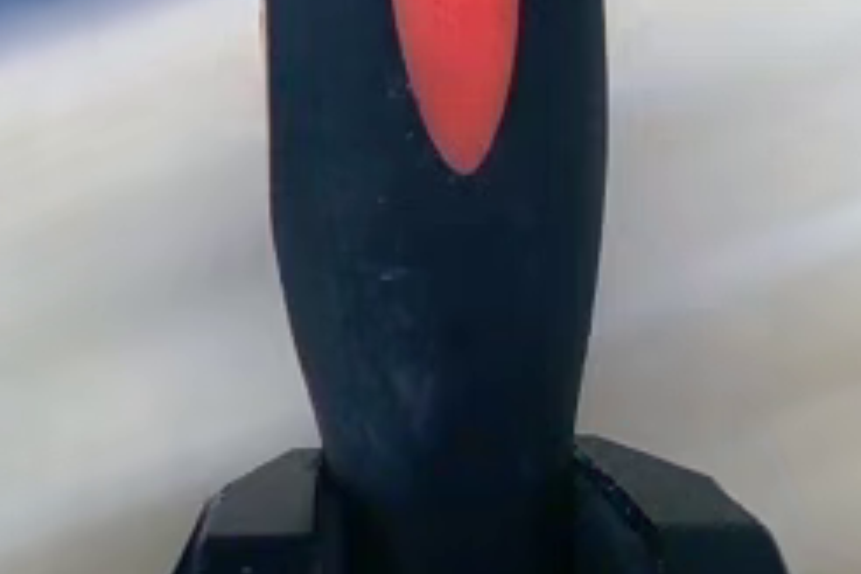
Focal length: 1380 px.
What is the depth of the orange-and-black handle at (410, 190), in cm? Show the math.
Actual span ≈ 2.2 cm
Edge pixels: (275, 196), (604, 183)
Span in pixels = √((604 - 275)² + (196 - 183)²) = 329 px
Distance from the camera = focal length · actual span / span in pixels = 1380 · 2.2 / 329 = 9.2 cm
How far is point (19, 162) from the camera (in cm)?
24.3
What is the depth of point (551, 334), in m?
0.088
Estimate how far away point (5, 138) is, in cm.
24.6
